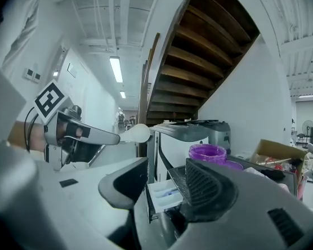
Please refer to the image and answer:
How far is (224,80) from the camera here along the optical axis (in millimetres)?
1168

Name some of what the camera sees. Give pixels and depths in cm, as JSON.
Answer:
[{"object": "spoon", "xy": [135, 133], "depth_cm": 21.2}]

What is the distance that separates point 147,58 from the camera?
1456 mm

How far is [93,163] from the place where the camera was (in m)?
1.848

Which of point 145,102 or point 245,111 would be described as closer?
point 245,111

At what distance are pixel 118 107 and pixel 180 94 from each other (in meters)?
4.182

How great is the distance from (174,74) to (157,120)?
1.188m

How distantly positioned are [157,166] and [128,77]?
2.967 meters

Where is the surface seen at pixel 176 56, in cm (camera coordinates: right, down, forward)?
(23.0, -85.5, 86.7)

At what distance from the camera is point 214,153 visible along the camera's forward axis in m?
0.378

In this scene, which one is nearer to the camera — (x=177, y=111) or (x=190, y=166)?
(x=190, y=166)

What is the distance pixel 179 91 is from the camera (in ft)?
4.586

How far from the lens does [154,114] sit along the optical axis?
197.4cm

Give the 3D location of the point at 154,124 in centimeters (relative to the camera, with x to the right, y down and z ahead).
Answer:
(-3.6, -2.0, 210.5)

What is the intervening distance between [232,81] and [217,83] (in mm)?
321

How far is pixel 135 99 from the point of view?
4476mm

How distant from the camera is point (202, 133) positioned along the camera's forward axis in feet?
2.503

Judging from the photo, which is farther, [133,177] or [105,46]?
[105,46]
